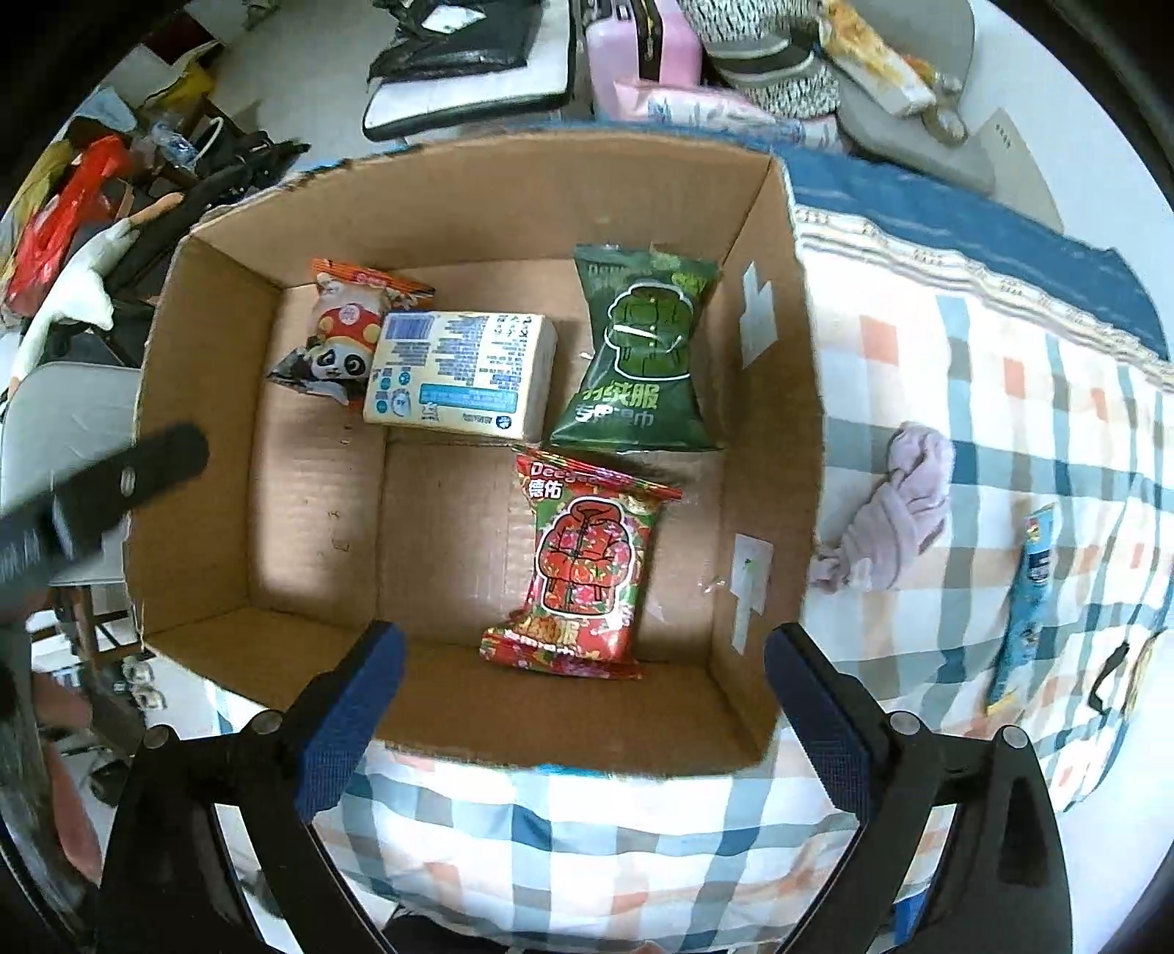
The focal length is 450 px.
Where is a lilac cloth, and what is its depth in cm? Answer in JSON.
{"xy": [896, 514], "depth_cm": 20.3}
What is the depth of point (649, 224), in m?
0.203
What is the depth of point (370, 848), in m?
0.251
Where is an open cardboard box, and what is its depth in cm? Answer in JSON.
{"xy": [221, 353], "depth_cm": 21.7}
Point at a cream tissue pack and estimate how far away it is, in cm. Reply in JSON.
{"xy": [463, 375], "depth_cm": 20.3}
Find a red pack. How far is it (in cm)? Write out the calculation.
Pixel: (588, 558)
Edges: (554, 673), (601, 463)
Span in the image = √((601 - 554)² + (673 - 463)²) = 215 px
Actual span ≈ 10.6 cm
Depth = focal length · actual span / span in the image = 450 · 10.6 / 215 = 22.2 cm
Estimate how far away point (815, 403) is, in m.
0.136
